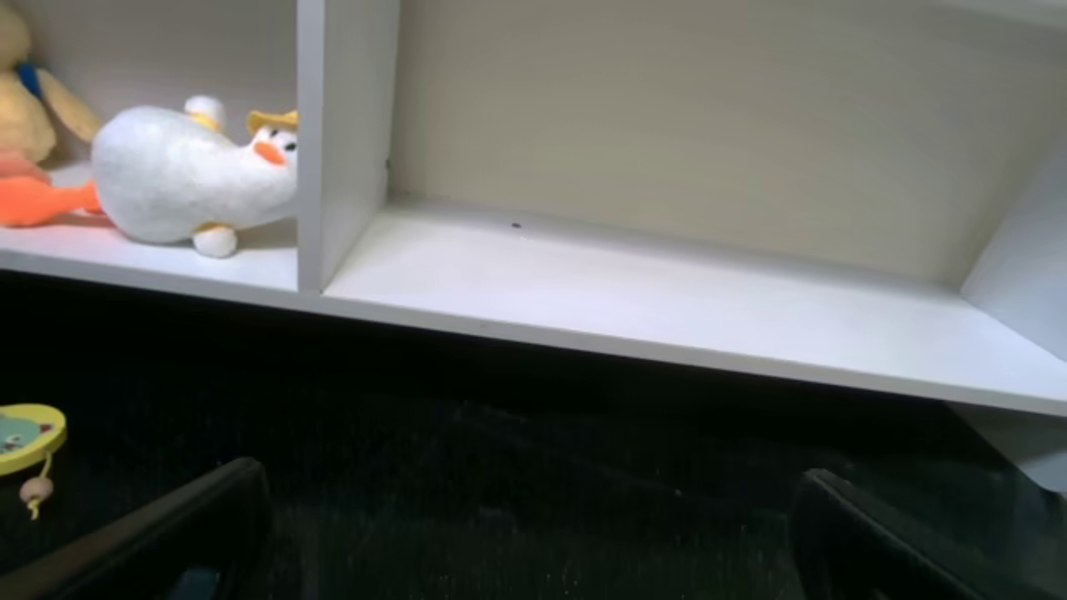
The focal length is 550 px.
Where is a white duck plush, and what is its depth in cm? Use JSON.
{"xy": [190, 185], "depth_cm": 30.4}
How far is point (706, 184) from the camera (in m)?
0.49
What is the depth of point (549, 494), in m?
0.32
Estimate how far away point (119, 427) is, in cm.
31.0
